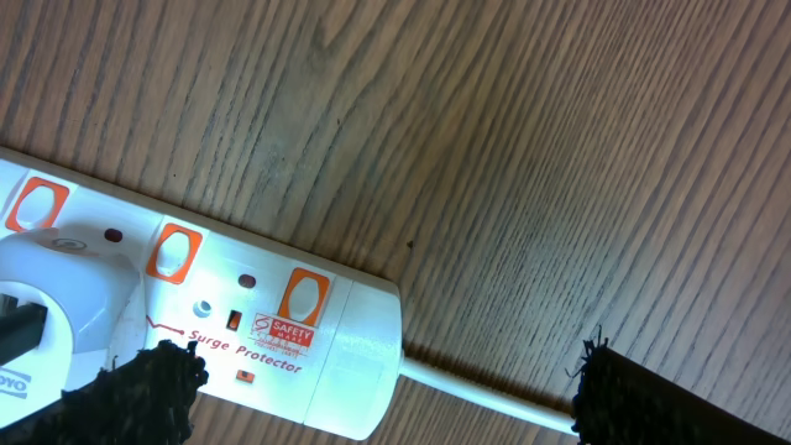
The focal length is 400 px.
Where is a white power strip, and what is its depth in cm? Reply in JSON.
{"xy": [292, 317], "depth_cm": 16.1}
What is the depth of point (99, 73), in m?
0.170
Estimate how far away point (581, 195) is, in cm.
18.3
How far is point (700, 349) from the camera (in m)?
0.195
